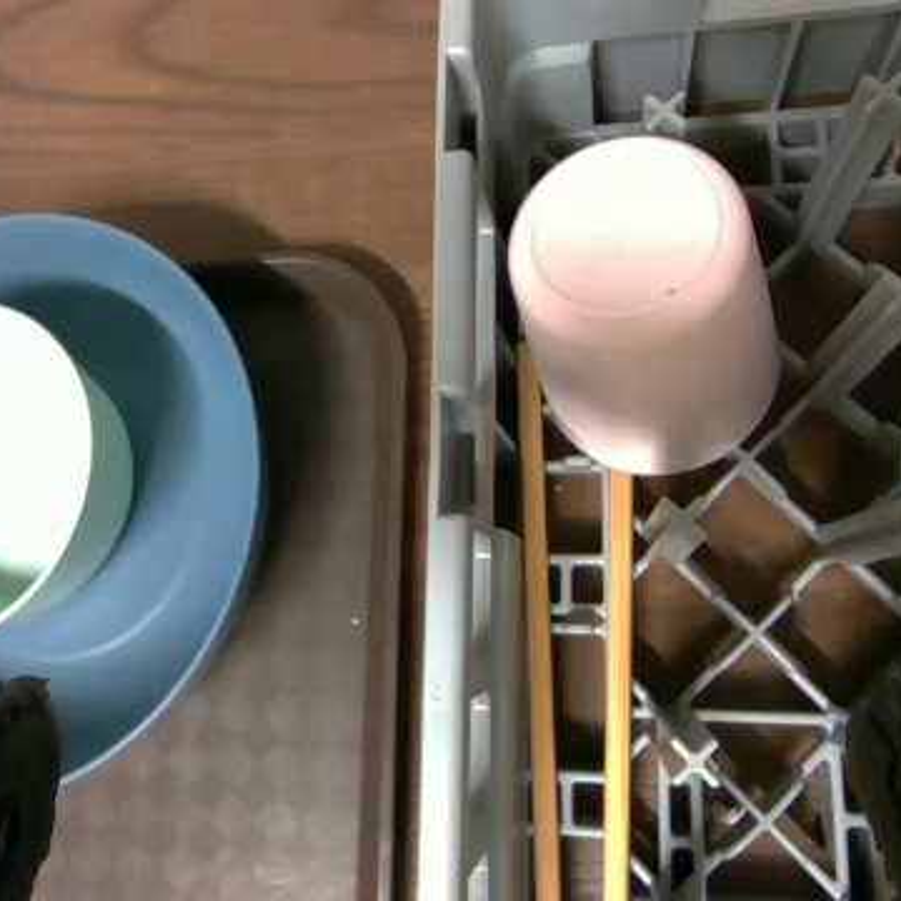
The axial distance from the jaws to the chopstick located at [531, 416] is 0.179 metres.
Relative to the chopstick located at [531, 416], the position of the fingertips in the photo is lower.
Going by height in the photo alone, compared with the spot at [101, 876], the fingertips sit higher.
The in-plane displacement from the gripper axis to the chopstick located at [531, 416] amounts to 0.028 metres right and 0.033 metres down.
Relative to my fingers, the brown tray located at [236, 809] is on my left.
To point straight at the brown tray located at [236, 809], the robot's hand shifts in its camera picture down.
